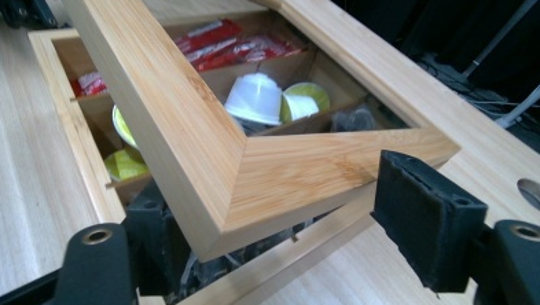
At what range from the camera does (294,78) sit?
287 mm

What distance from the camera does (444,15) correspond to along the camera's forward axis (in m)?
1.611

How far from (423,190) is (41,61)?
23.4 cm

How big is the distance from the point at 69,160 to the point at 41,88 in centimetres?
9.3

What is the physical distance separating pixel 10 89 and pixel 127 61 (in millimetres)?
263

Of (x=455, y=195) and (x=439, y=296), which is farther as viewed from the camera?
(x=439, y=296)

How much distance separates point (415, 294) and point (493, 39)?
6.814 feet

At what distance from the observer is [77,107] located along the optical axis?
174mm

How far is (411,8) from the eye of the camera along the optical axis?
1418 millimetres

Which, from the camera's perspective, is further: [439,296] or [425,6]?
[425,6]

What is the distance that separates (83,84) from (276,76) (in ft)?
0.526

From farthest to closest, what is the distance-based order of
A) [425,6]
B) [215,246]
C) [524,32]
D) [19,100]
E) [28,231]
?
[524,32], [425,6], [19,100], [28,231], [215,246]

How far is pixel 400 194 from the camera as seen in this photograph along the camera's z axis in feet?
0.275

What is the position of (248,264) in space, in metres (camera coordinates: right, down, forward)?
(-0.010, 0.052, 0.140)

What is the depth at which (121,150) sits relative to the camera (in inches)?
8.02

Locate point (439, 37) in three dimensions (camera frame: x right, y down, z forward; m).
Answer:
(1.044, -0.710, 1.849)

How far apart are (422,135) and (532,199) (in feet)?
0.872

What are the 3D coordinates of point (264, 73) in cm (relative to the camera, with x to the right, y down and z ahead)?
(-0.5, -6.9, 26.0)

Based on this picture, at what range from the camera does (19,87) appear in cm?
26.7

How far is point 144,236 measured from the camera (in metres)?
0.067

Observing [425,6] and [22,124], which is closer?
[22,124]

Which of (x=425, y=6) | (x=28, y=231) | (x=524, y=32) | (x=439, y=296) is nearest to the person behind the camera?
(x=28, y=231)

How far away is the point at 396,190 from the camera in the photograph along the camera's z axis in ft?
0.282
